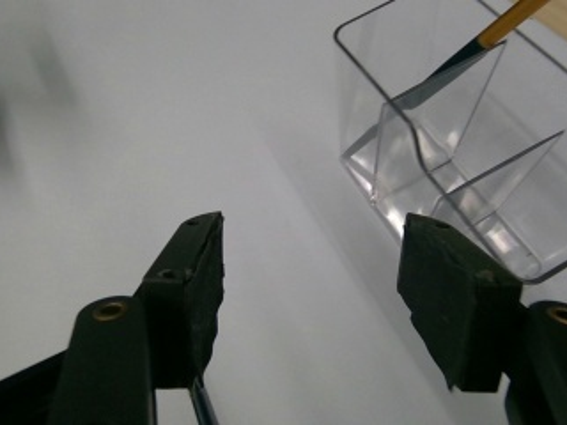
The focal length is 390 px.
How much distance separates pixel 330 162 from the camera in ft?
0.862

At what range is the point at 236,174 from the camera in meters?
0.271

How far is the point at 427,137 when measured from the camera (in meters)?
0.251

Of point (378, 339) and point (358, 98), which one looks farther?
point (378, 339)

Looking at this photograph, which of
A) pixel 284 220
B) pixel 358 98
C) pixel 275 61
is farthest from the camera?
pixel 275 61

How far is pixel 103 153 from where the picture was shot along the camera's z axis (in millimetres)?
301

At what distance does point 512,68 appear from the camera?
168mm

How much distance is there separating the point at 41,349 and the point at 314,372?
6.92 inches

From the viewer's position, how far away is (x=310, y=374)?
0.211 m

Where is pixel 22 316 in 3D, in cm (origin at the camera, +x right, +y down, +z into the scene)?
(-17.7, 7.0, 25.5)

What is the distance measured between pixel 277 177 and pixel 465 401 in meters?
0.168

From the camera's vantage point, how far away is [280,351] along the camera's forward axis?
0.716ft

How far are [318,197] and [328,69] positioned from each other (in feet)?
0.358

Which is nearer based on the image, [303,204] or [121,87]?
[303,204]

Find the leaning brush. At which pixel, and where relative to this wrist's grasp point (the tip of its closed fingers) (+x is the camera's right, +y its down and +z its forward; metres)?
[468,54], offset (0.075, -0.077, 0.058)

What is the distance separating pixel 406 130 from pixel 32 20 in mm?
418

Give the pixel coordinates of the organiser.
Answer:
(521, 186)

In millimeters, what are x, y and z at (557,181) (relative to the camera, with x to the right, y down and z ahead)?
(129, -15, 183)

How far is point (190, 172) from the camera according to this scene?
0.279 meters
